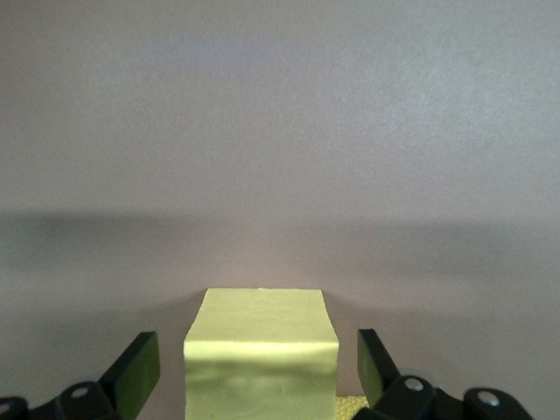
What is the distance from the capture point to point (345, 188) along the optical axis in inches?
7.32

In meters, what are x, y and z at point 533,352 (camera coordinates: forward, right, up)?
(0.206, 0.154, -0.086)

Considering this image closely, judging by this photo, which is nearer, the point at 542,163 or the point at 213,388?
the point at 213,388

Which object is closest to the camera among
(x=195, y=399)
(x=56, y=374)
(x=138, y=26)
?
(x=195, y=399)

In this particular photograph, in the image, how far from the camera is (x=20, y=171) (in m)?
0.18

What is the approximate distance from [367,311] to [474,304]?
64 millimetres

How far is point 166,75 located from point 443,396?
0.602 ft

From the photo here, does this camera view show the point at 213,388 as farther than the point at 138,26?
No

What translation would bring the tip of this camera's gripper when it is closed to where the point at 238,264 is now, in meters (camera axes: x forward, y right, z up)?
(0.026, -0.014, 0.030)

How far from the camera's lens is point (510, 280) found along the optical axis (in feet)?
0.65

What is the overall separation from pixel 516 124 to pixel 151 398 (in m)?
0.26

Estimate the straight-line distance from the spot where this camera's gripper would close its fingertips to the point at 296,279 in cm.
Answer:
4.0

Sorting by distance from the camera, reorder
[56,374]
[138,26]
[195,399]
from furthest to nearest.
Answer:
[56,374], [138,26], [195,399]

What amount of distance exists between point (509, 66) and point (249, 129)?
0.475ft

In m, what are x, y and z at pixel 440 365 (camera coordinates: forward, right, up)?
(0.204, 0.096, -0.093)

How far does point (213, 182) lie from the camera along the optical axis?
183 mm

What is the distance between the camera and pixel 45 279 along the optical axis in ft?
0.62

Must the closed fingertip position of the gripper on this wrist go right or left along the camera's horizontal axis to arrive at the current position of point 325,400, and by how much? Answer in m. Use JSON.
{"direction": "right", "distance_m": 0.029}

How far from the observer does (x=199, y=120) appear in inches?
7.04

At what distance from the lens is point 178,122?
0.18m

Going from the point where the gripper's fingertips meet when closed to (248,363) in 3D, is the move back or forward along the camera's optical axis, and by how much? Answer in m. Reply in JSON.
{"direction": "back", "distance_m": 0.030}

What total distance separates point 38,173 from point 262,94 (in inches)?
4.99

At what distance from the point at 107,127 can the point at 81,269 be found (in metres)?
0.08

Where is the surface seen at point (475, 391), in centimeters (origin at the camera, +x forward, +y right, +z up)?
(9.9, 5.7, -5.3)

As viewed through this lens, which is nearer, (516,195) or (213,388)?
(213,388)

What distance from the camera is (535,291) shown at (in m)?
0.20

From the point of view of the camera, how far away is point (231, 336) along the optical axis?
139mm
